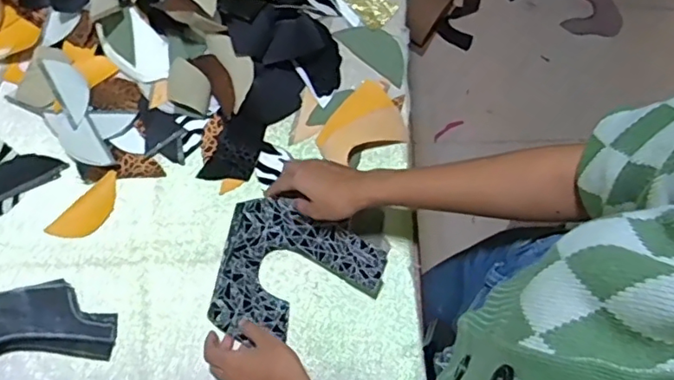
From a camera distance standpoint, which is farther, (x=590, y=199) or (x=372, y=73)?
(x=372, y=73)

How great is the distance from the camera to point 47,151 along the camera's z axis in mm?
714

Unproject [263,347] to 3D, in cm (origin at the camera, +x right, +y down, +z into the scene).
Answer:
(-7.3, 15.7, 56.4)

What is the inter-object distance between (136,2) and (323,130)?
0.908 ft

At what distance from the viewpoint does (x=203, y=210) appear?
0.70 m

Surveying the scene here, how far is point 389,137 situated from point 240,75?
0.20 meters

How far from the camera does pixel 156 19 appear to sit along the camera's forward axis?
725 millimetres

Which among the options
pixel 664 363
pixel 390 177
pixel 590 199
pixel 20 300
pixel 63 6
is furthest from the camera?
pixel 63 6

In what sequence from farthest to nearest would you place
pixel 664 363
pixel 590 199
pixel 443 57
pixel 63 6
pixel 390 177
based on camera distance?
1. pixel 443 57
2. pixel 63 6
3. pixel 390 177
4. pixel 590 199
5. pixel 664 363

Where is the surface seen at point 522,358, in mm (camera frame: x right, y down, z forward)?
(104, 94, 314)

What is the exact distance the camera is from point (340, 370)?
658mm

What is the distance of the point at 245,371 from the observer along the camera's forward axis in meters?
0.56

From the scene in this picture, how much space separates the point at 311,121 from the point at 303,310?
0.24 m

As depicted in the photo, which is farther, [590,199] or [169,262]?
[169,262]

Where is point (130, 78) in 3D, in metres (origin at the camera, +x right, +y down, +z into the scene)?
(-0.269, -0.145, 0.733)

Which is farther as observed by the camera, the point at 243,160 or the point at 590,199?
the point at 243,160

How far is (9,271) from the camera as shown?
674 millimetres

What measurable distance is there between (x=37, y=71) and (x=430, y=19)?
1.13 m

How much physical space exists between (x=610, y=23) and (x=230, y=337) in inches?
55.99

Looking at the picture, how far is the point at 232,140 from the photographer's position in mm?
713

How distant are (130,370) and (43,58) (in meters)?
0.40

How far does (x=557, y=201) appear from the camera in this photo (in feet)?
1.53

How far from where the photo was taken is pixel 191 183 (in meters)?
0.71
